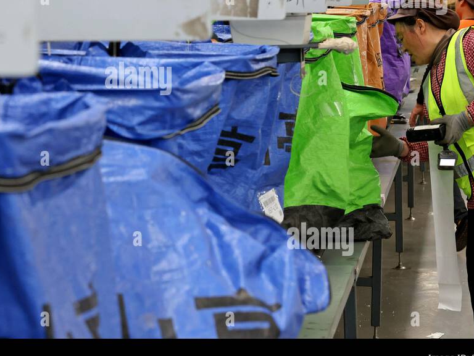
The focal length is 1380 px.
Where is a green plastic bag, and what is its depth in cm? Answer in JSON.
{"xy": [335, 143], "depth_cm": 468.1}
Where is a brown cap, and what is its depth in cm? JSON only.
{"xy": [429, 16], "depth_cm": 490.3}
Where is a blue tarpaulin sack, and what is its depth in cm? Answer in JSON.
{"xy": [183, 214], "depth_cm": 324.7}
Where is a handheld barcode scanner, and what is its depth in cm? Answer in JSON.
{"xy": [434, 136], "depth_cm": 468.7}
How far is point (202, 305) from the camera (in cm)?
312.7
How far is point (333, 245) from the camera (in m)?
4.70
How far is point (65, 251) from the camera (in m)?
2.83
